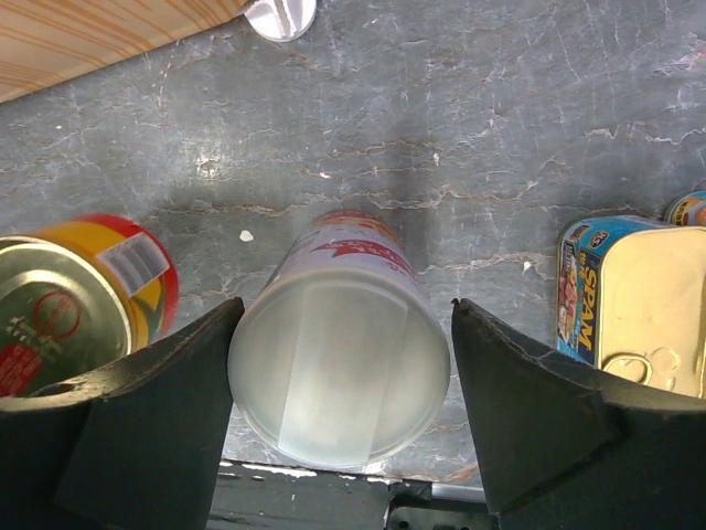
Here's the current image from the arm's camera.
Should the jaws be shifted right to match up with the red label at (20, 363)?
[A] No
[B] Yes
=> [A]
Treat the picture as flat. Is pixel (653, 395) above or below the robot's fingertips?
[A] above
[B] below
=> [B]
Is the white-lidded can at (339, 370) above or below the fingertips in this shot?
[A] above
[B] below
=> [B]
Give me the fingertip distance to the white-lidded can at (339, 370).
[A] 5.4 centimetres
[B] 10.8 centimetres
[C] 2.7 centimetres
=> [C]
